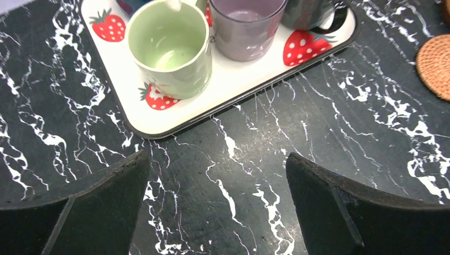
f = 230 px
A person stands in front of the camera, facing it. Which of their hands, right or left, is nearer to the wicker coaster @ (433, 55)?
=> Left
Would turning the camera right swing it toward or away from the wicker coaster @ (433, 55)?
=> Toward
